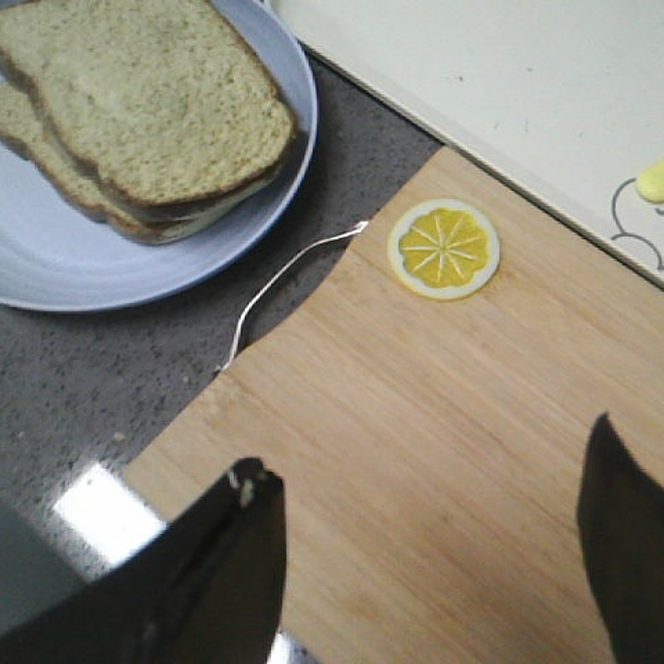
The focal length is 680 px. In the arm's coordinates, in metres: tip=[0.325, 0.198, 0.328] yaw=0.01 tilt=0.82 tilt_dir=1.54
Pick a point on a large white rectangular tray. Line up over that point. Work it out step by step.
Large white rectangular tray: at (563, 96)
Spot straight below the gripper: (412, 593)
Offset right in the picture ≈ 0.097 m
Offset up in the picture ≈ 0.277 m
Picture right, in the arm's axes = (cos(yaw), sin(yaw)) = (cos(0.01), sin(0.01)) = (1.000, 0.010)
Picture up, in the arm's axes = (-sin(yaw), cos(yaw)) = (-0.010, 1.000)
Move = offset right · picture right + offset up · picture up = 0.097 · (1.000, 0.010) + 0.277 · (-0.010, 1.000) = (0.094, 0.278) m
Target = tip + move = (0.325, 0.198) + (0.094, 0.278) = (0.419, 0.476) m
Length of the move = √(0.094² + 0.278²) = 0.293 m
Lined up already (within 0.02 m)? 0.293 ≥ 0.02, so no
